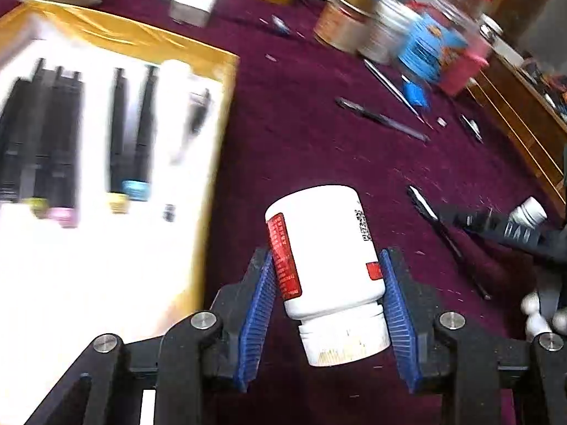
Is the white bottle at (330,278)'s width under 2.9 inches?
Yes

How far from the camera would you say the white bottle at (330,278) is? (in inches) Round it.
4

